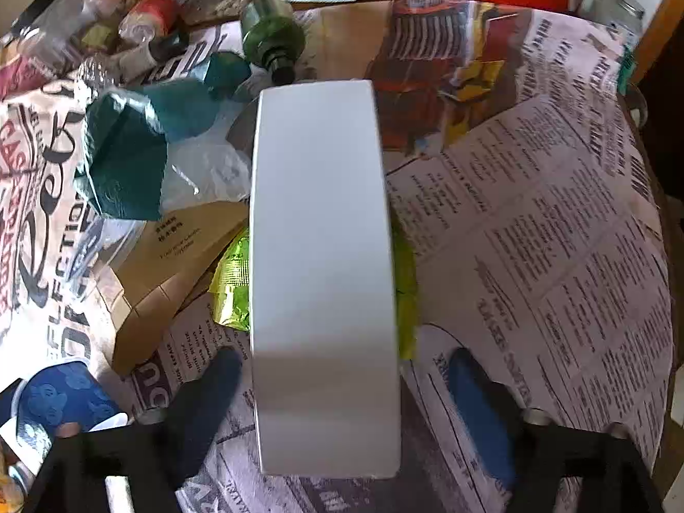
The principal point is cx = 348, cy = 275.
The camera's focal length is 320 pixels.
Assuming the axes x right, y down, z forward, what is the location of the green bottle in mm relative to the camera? (-40, -141, 148)
